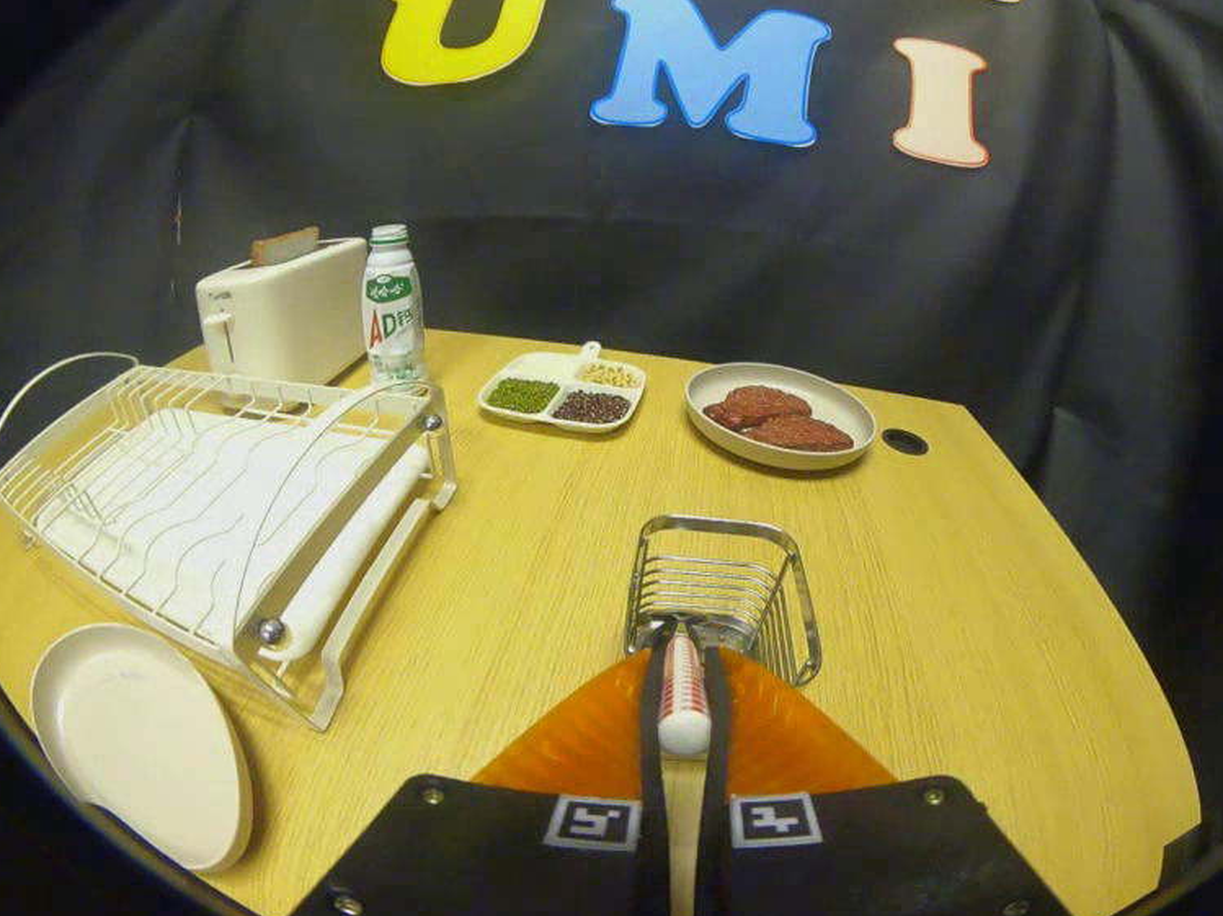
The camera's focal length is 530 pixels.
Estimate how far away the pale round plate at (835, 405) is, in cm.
56.3
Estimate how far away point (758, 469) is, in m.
0.48
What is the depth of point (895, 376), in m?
0.86
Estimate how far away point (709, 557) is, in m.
0.36
